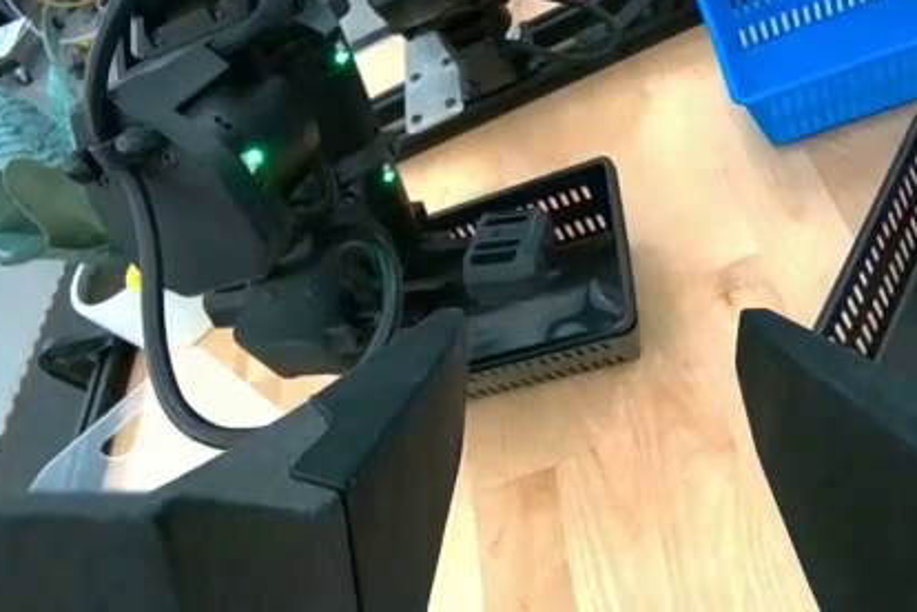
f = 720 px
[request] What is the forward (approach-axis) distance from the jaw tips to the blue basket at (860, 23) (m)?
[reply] 0.385 metres
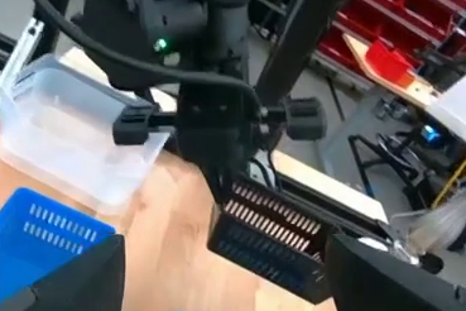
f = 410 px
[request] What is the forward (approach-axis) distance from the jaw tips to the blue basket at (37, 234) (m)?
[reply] 0.290 metres
